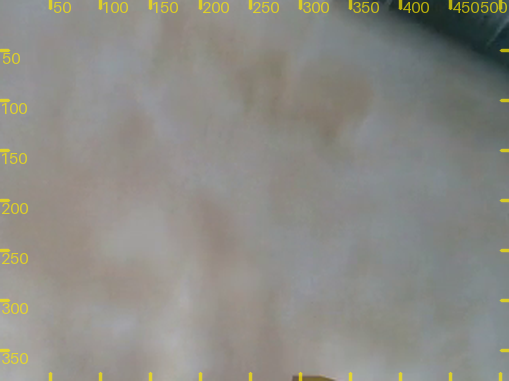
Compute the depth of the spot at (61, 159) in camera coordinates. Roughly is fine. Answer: Roughly 20 cm.
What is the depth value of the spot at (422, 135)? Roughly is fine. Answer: About 21 cm from the camera.
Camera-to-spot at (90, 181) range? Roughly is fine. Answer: Roughly 20 cm.
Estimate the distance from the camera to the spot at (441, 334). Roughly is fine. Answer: It's roughly 20 cm from the lens.
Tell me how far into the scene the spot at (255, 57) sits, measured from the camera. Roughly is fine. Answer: Around 21 cm.
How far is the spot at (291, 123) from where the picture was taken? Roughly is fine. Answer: 21 cm, roughly.
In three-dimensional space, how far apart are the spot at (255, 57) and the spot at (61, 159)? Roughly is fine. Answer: Close to 7 cm.
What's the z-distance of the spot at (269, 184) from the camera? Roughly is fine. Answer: The camera is 20 cm from the spot at (269, 184).
